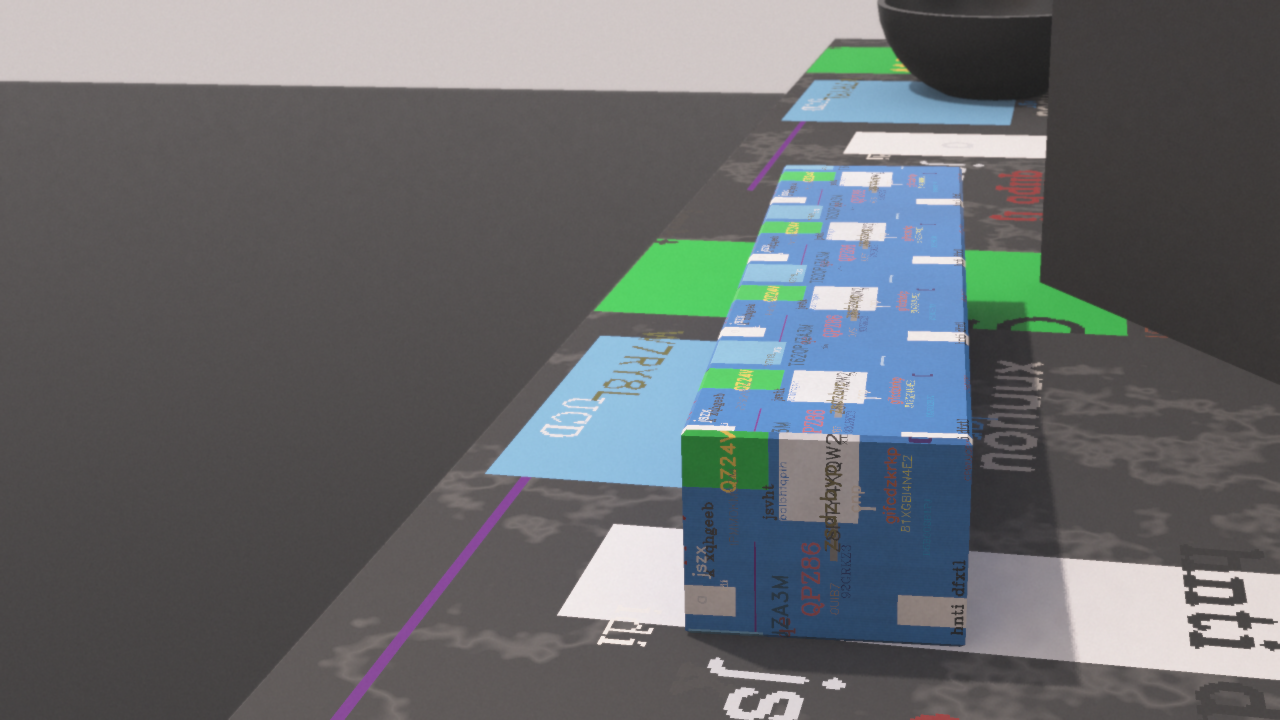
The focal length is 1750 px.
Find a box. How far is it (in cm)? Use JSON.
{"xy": [838, 420], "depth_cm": 27.8}
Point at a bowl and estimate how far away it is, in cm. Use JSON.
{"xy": [973, 45], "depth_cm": 68.7}
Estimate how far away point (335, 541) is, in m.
2.274
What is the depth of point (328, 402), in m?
2.774
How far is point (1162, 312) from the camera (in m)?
0.425
